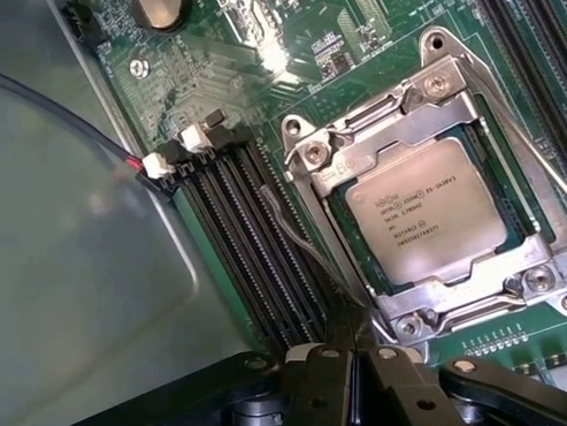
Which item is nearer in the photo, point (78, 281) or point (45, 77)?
point (78, 281)

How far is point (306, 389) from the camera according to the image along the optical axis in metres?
0.092

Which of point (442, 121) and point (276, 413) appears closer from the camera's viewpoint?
point (276, 413)

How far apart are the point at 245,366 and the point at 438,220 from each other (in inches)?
3.05

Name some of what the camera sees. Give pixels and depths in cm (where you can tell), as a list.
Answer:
- thin wire socket lever (304,243)
- cpu (437,210): 14.3 cm
- case wall (51,296): 13.7 cm

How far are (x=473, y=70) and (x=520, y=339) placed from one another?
0.297 feet

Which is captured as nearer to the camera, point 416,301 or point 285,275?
point 416,301

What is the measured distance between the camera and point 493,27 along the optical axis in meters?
0.129

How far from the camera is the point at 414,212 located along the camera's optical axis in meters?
0.146

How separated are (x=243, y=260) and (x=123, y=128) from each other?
73mm

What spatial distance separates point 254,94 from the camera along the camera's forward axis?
0.167 m

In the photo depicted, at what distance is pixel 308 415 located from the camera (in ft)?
0.272

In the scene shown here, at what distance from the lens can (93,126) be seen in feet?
0.588

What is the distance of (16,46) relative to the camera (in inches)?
6.42

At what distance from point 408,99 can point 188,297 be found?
111 millimetres

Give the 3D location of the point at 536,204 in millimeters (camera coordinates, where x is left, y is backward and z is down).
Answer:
(-79, -136, -3)

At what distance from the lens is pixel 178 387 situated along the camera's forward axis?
0.097 m

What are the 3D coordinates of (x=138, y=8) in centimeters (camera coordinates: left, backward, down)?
(5.5, -17.2, -7.8)
